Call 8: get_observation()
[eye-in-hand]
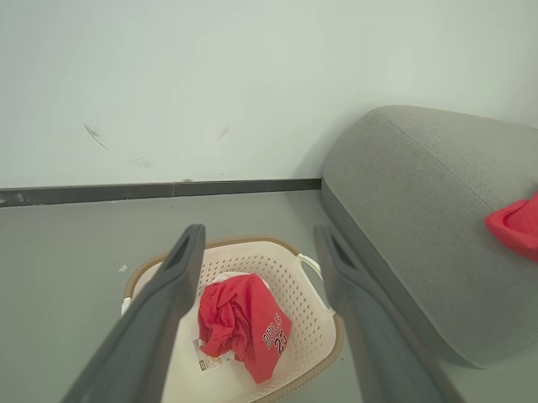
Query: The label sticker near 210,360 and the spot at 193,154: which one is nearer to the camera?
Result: Going with the label sticker near 210,360.
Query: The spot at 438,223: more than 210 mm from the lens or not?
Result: Yep.
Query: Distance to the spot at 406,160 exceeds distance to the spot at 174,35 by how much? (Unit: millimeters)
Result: About 120 mm further away.
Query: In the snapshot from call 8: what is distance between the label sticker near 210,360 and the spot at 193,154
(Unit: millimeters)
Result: About 410 mm, straight-line.
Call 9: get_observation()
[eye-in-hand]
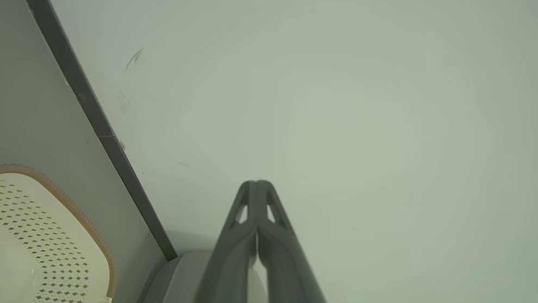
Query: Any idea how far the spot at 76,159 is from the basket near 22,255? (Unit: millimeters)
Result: I get 206 mm.
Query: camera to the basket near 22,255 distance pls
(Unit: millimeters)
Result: Estimated at 407 mm.
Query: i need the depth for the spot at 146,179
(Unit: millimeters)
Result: Close to 698 mm.
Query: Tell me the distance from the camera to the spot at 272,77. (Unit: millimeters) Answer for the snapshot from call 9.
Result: Around 505 mm.
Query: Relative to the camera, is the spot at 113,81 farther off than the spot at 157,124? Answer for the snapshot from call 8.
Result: Nope.
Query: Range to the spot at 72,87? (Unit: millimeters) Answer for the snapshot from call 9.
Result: 542 mm, roughly.
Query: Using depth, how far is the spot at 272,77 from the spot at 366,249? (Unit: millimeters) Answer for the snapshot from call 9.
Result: Estimated: 556 mm.
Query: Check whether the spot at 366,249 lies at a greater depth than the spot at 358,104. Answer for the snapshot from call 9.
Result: Yep.
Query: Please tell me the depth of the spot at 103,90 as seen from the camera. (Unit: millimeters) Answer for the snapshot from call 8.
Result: It's roughly 448 mm from the lens.
